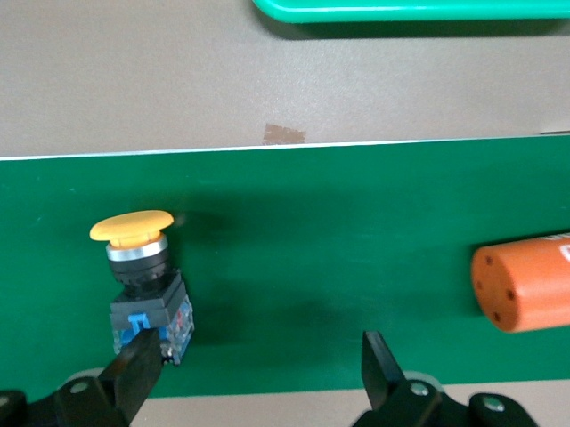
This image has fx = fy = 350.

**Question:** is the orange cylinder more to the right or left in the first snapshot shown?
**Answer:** Right

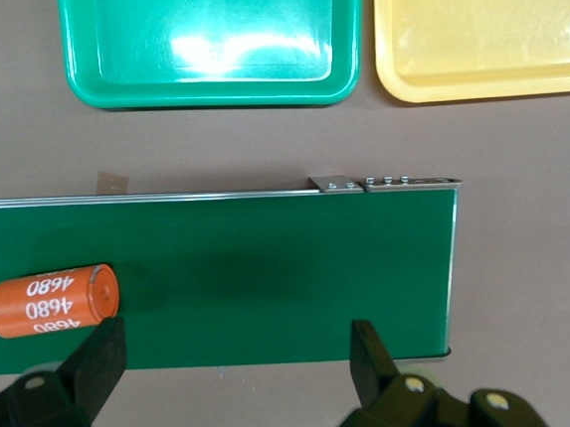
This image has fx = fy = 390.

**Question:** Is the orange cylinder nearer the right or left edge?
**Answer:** Left

